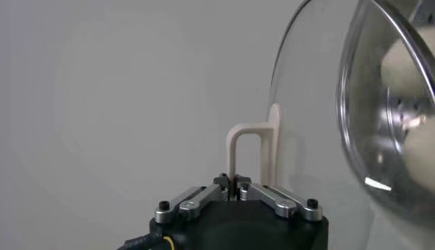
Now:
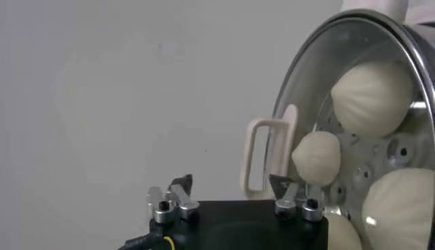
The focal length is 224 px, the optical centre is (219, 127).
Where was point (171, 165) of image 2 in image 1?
[222, 108]
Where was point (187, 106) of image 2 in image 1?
[238, 43]
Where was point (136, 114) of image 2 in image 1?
[184, 54]
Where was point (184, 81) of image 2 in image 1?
[234, 14]
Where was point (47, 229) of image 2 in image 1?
[105, 175]
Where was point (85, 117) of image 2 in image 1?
[133, 61]
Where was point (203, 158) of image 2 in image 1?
[255, 99]
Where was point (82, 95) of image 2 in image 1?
[129, 37]
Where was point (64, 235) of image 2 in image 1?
[120, 180]
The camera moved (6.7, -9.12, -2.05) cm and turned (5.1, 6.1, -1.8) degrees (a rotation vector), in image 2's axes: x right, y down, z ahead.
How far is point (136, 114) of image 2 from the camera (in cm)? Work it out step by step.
In image 1: (184, 54)
Lens distortion: small
Without the rotation = (184, 54) rotated by (-5.1, -6.1, 1.8) degrees = (162, 73)
Disparity in y = 73 - 114 = -41 px
Pixels from centre = 73 - 127 = -54 px
Depth = (focal length * move down - pixels from centre * move ahead) / disparity = (224 * (-9.12) - (-54) * (-2.05)) / (-41) = (-2042.88 - 110.7) / (-41) = -2153.58 / (-41) = 52.5 cm
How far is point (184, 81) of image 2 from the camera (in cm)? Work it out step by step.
In image 1: (234, 14)
Lens distortion: small
Without the rotation = (234, 14) rotated by (-5.1, -6.1, 1.8) degrees = (213, 38)
Disparity in y = 38 - 81 = -43 px
Pixels from centre = 38 - 127 = -89 px
Depth = (focal length * move down - pixels from centre * move ahead) / disparity = (224 * (-9.12) - (-89) * (-2.05)) / (-43) = (-2042.88 - 182.45) / (-43) = -2225.33 / (-43) = 51.8 cm
